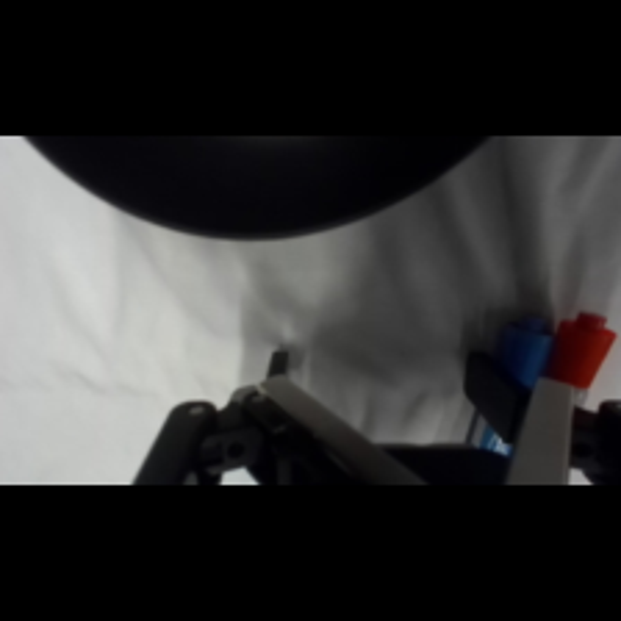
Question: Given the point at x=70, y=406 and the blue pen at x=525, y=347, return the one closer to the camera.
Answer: the blue pen at x=525, y=347

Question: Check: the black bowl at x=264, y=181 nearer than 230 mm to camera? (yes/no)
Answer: yes

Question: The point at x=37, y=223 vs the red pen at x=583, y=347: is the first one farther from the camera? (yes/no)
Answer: yes

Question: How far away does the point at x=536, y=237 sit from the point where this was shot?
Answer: 137 mm

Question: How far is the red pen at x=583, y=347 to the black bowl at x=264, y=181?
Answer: 142 mm

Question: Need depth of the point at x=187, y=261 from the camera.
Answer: 156 mm

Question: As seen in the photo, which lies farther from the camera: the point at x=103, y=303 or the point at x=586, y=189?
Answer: the point at x=103, y=303

